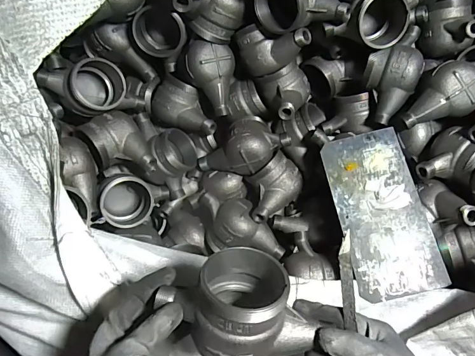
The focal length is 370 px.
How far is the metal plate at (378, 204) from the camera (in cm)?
54.2
